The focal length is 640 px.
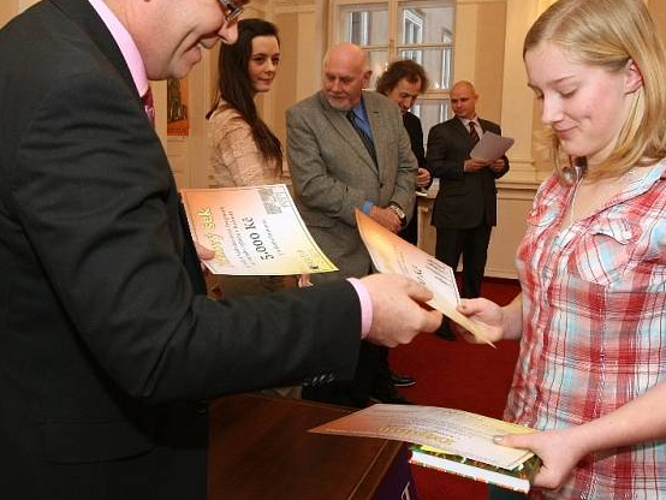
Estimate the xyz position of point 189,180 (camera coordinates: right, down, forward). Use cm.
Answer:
(-127, -62, 572)

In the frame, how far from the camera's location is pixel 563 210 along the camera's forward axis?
3.70ft

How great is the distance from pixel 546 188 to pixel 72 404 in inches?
35.3

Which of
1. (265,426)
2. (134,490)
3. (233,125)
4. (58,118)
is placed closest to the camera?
(58,118)

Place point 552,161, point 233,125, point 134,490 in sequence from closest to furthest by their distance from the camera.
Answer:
point 134,490
point 552,161
point 233,125

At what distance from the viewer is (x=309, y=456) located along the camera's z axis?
1395mm

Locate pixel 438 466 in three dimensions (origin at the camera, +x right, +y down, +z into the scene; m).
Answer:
(0.13, 0.26, 0.79)

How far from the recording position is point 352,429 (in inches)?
36.2

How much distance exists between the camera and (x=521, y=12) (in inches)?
230

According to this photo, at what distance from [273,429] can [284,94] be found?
6002 mm

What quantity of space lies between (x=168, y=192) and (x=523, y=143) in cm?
577

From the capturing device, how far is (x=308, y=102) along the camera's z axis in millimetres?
2684

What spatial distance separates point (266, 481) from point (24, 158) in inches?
34.1

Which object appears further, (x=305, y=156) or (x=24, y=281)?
(x=305, y=156)

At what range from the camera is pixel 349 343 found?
2.67 ft

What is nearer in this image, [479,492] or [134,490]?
[134,490]

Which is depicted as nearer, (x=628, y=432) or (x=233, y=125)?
(x=628, y=432)

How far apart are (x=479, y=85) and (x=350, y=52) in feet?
13.1

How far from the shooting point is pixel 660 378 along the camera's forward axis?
975mm

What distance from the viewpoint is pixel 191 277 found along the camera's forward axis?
0.92 meters

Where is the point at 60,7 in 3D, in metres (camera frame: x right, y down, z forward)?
(-0.34, -0.30, 0.79)

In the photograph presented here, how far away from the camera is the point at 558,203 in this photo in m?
1.15

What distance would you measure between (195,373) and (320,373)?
0.16m
